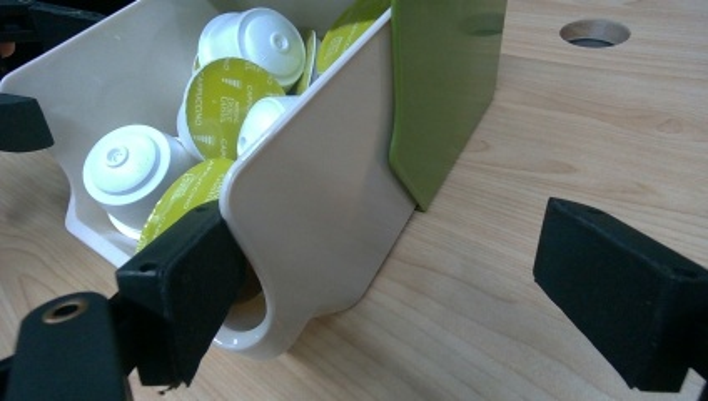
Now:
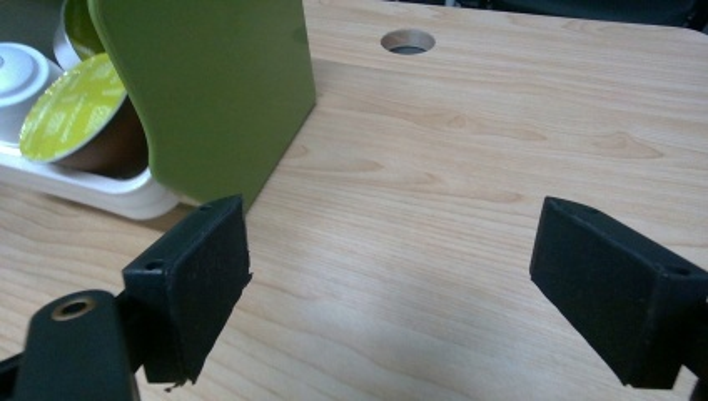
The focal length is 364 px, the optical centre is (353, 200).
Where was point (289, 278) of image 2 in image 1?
[482, 276]
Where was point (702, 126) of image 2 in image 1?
out of view
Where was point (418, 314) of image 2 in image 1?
hidden
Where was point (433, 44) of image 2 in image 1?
[627, 35]
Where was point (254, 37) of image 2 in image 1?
[474, 25]
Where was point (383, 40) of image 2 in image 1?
[561, 32]
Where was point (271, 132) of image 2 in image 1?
[462, 125]
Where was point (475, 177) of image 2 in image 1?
[704, 193]
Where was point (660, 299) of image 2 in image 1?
on the gripper
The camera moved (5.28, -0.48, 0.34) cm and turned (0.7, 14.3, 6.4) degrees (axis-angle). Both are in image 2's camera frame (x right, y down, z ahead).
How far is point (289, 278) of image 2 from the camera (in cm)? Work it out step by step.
Same point in image 1: (482, 276)
Lens distortion: small
Without the rotation = (482, 276) rotated by (-0.7, -14.3, -6.4) degrees = (394, 267)
Shift in x = 394 − 289 = 105 px
Pixels from centre = 394 − 353 = 41 px
Depth = (focal length × move right − pixels from centre × move ahead) ÷ shift = (364 × 5.28 − 41 × 0.34) ÷ 105 = (1921.92 − 13.94) ÷ 105 = 1907.98 ÷ 105 = 18.2 cm
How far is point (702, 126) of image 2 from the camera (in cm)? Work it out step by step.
Same point in image 1: out of view, so can't triangulate
Depth ≈ 23.7 cm
